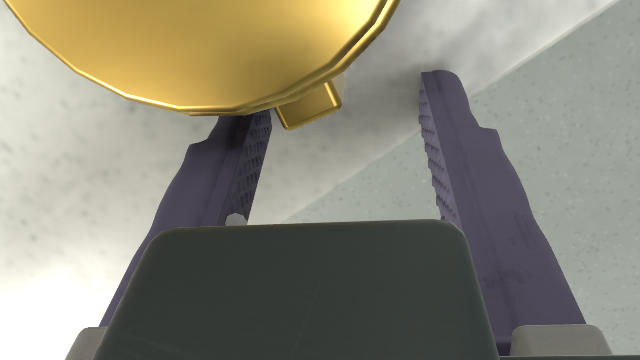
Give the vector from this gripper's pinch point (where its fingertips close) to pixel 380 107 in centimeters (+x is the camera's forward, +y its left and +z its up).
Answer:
(0.6, -1.2, -0.1)

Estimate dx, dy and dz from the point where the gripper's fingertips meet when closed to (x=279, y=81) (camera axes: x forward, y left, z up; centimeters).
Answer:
(-5.8, 1.6, -0.5)

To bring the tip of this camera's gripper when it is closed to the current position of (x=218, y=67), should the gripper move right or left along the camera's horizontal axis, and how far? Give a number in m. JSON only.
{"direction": "left", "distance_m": 0.028}

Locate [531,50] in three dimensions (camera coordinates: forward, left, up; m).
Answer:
(0.162, -0.065, 0.040)

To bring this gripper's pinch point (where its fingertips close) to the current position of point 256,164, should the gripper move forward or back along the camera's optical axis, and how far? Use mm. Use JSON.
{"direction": "back", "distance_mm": 22}

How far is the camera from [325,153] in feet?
0.589

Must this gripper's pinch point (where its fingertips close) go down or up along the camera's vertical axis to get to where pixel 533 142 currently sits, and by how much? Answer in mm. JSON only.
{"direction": "up", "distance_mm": 52}

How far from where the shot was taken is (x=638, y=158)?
3.572 ft

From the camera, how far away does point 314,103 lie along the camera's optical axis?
0.418 ft

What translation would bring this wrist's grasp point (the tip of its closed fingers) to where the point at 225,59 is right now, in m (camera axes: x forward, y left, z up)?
(-0.059, 0.027, 0.000)

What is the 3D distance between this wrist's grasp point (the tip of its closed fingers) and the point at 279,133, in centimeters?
2.6

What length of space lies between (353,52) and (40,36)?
6.5 centimetres

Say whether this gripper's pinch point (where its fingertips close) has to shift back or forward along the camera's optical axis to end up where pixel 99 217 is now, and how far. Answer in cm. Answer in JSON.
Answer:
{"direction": "forward", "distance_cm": 2.9}

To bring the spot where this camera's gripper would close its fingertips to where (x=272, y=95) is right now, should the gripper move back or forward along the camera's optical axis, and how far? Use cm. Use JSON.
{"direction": "back", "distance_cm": 5.7}

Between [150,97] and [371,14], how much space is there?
49mm

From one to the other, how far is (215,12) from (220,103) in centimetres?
1.8

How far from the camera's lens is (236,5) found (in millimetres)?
104

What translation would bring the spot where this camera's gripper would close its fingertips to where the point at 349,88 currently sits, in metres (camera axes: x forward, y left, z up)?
(0.004, -0.002, 0.005)

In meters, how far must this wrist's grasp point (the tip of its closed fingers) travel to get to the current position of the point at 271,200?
0.046

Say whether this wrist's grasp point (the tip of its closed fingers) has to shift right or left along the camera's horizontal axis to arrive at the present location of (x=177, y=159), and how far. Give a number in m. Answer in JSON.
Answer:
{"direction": "left", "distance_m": 0.057}
